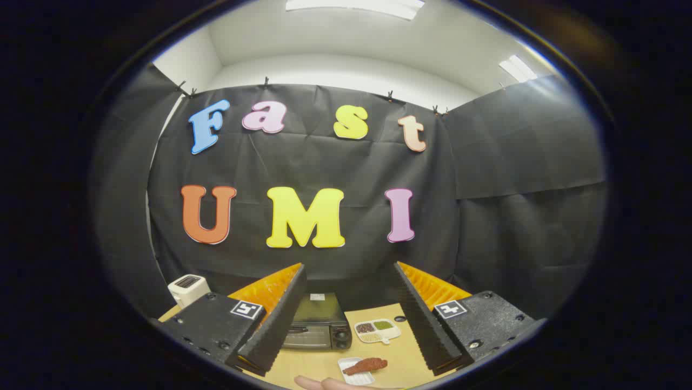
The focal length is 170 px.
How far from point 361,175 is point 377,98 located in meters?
0.639

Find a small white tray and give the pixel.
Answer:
(358, 378)

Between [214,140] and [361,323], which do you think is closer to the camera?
[361,323]

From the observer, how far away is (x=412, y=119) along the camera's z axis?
3.243 ft

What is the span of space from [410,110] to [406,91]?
285mm

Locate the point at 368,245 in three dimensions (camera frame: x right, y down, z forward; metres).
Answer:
(0.083, 0.253, 0.775)

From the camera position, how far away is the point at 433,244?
0.865 metres

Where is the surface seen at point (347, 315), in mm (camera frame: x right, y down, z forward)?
(-16, 610, 612)

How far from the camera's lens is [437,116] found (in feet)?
3.483

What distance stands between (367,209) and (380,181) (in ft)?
0.565

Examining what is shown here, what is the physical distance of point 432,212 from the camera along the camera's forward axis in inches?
35.22

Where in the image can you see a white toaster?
[187,288]

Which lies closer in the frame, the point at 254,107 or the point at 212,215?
the point at 212,215

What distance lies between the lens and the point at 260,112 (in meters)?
0.718

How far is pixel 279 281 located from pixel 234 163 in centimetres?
78.5

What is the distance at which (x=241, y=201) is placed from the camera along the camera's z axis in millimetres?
656

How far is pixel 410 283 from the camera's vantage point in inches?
4.05

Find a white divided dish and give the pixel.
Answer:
(377, 330)

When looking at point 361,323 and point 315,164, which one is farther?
point 315,164

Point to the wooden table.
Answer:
[403,357]

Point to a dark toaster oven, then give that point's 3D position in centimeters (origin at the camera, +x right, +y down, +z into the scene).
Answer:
(319, 324), at (-8.5, 38.6, 33.6)

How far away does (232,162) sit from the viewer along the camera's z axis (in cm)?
65.9
